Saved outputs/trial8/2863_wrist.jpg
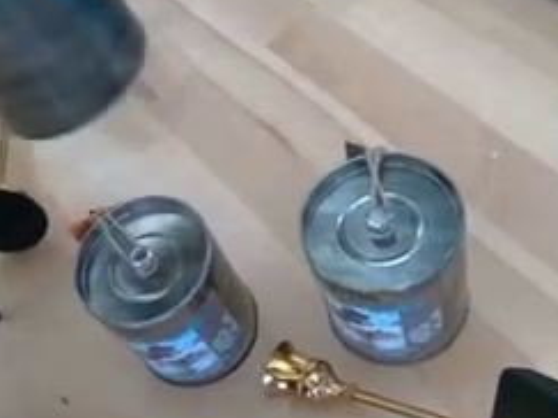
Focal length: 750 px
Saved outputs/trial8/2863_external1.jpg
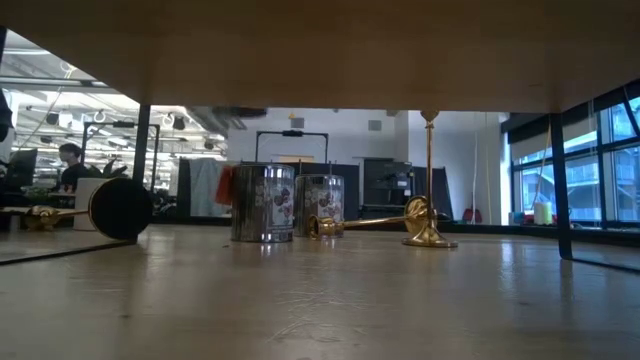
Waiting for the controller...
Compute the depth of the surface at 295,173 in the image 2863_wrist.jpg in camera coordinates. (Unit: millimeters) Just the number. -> 491
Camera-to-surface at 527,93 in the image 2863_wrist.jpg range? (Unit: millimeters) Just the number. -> 483
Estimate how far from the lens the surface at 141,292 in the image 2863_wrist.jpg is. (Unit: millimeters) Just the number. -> 368
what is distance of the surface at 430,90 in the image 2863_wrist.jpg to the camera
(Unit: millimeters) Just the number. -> 501
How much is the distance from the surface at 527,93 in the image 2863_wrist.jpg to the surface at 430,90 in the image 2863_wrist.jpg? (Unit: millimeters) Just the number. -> 57
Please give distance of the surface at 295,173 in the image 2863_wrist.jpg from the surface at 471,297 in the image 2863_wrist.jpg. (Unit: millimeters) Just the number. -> 138
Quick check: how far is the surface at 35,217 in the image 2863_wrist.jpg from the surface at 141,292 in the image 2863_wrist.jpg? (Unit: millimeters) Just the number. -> 154
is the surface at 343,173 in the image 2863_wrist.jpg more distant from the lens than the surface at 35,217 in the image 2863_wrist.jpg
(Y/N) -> N
